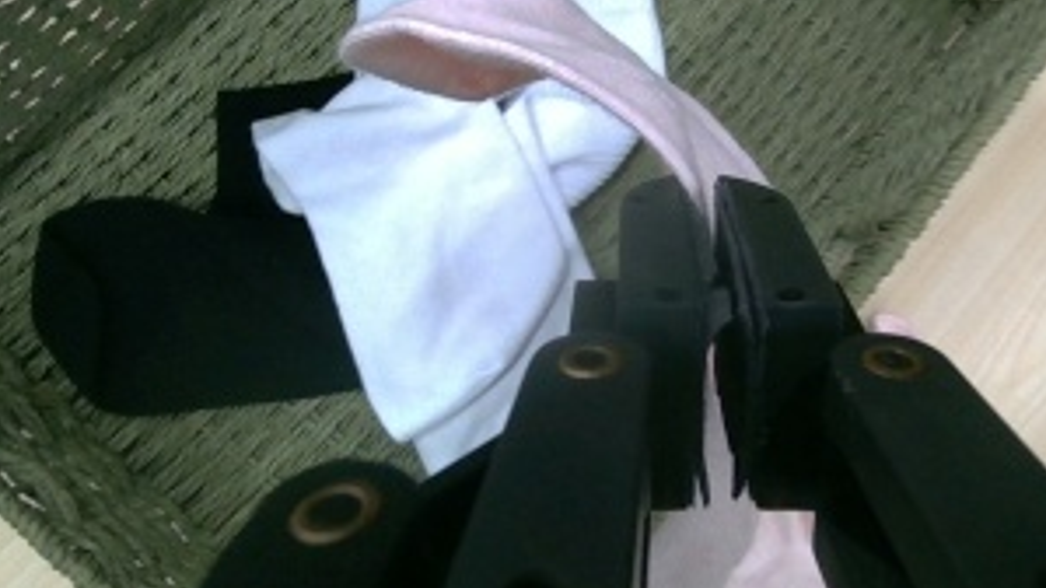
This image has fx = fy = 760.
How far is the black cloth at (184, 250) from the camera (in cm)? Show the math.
Real size ≈ 9.1 cm
Edge pixels: (36, 262), (308, 241)
Size in pixels = sqrt((308 - 36)^2 + (262 - 241)^2) = 273 px
Distance from the camera = focal length * real size / size in pixels = 760 * 9.1 / 273 = 25.3 cm
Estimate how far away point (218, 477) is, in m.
0.278
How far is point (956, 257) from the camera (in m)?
0.332
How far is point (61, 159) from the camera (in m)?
0.286
